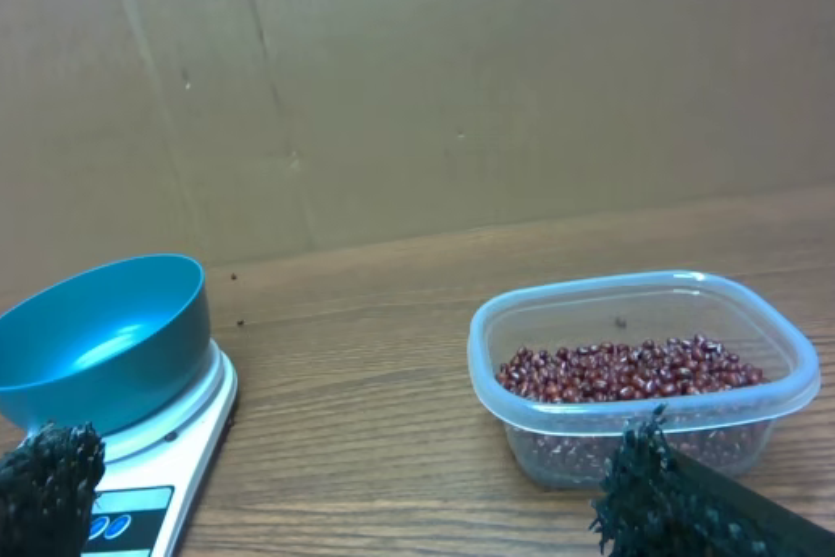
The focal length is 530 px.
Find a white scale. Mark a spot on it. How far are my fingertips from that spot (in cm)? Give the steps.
Where the fingertips would meet: at (357, 456), depth ≈ 9.5 cm
White scale: at (160, 452), depth ≈ 34.2 cm
Forward = object depth - fingertip depth = 34.2 - 9.5 = 24.7 cm
Right of the fingertips ≈ -13.0 cm
Down from the fingertips ≈ 8.9 cm
Distance = √(forward² + right² + down²) = √(24.7² + (-13.0)² + 8.9²) = 29.3 cm
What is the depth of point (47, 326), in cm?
41.6
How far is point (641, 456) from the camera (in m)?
0.09
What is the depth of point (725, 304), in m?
0.30
